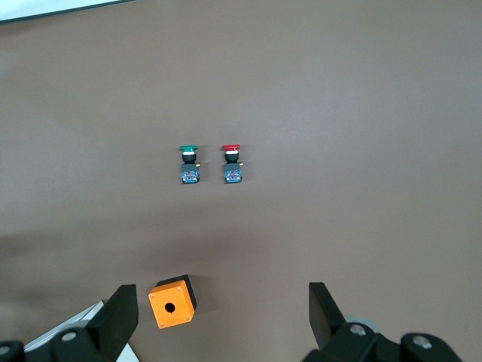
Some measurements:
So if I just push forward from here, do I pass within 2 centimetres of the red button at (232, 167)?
No.

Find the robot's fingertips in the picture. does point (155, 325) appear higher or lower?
Lower.

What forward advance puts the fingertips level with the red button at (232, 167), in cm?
44.4 centimetres.

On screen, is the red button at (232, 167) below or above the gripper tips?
Above.

